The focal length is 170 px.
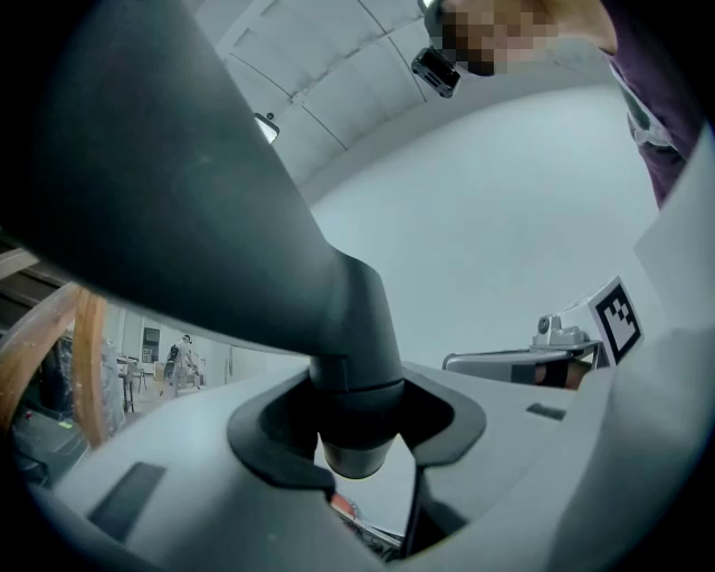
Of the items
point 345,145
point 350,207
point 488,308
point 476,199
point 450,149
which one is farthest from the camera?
point 345,145

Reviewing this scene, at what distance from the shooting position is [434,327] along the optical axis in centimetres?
58.4

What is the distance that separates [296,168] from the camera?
130.0 centimetres

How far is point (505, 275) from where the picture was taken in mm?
467

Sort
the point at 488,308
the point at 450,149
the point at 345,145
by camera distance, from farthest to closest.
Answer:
the point at 345,145 > the point at 450,149 > the point at 488,308

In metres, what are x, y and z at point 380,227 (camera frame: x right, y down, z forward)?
(0.116, -0.290, 0.833)

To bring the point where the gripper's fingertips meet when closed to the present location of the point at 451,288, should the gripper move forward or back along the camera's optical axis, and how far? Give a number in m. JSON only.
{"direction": "forward", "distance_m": 0.463}

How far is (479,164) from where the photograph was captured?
574mm

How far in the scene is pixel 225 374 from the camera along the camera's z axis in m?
1.735

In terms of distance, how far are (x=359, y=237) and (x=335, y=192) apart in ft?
1.621

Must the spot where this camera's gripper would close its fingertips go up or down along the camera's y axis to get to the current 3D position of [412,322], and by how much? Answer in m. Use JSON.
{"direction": "down", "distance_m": 0.098}

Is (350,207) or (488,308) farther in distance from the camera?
(350,207)

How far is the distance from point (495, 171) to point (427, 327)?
0.740 meters

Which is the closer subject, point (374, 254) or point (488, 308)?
point (488, 308)

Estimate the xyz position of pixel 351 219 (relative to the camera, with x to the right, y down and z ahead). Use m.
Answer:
(-0.038, -0.388, 0.975)

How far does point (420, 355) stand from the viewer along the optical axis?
0.589 meters

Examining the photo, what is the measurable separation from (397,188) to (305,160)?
0.968 m

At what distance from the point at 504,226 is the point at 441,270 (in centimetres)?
29.8

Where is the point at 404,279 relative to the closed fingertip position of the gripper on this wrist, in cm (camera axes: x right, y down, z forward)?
(19.2, -7.1, 58.5)

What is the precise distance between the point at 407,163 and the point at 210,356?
3657 mm

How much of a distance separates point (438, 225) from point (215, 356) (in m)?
3.272

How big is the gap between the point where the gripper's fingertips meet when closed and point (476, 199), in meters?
0.778

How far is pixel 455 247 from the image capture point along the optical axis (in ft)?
1.946

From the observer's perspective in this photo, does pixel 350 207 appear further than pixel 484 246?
Yes

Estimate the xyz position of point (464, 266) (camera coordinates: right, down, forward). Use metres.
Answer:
(0.393, -0.065, 0.561)

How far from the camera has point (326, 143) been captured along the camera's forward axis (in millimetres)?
1128

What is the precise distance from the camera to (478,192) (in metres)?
0.565
